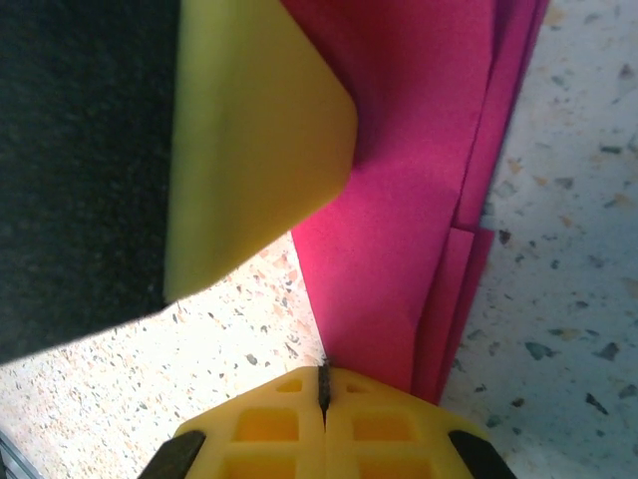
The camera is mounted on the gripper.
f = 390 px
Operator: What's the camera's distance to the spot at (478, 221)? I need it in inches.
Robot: That's 2.6 in.
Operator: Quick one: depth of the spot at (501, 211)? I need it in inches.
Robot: Depth: 2.5 in.
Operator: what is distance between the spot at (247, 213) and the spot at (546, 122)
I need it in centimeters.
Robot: About 4.6 cm, straight-line.
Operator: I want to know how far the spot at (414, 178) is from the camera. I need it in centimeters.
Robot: Somewhere near 6.8 cm.
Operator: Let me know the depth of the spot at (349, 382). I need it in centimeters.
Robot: I'd say 8.1 cm.
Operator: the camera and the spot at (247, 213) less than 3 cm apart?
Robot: Nope.
